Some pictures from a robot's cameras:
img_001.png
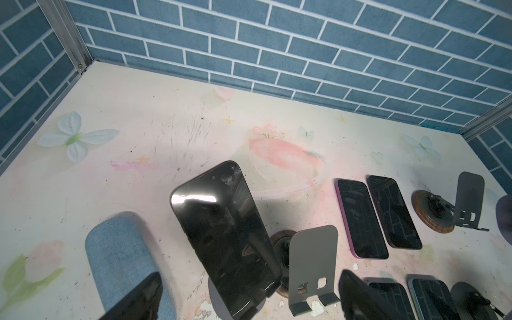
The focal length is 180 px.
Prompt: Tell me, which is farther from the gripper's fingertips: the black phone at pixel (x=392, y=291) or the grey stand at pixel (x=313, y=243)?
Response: the black phone

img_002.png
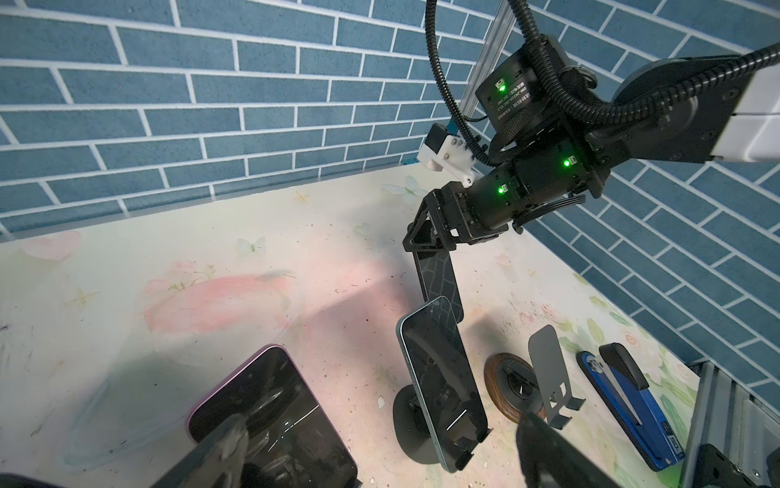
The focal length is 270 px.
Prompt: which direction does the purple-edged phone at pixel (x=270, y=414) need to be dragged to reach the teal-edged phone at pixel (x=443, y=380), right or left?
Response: right

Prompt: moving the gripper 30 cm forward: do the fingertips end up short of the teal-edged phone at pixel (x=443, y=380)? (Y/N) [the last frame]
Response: N

